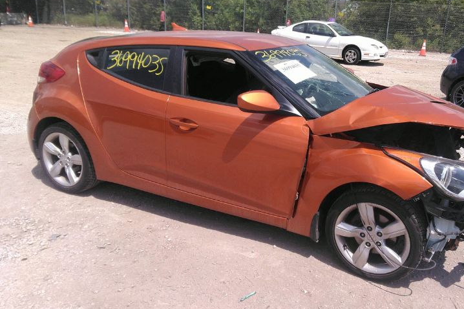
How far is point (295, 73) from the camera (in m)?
3.406
